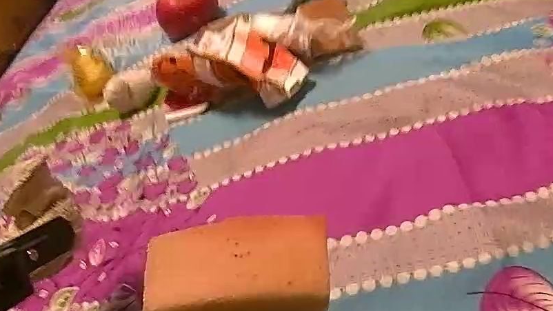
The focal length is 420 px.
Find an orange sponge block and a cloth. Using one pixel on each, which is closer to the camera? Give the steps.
Orange sponge block: at (244, 286), depth ~ 10.0 cm
Cloth: at (485, 161), depth ~ 22.7 cm
Depths: 10.0 < 22.7
Closer: orange sponge block
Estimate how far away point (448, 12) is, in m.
0.320
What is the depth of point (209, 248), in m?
0.109
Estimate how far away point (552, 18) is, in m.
0.263
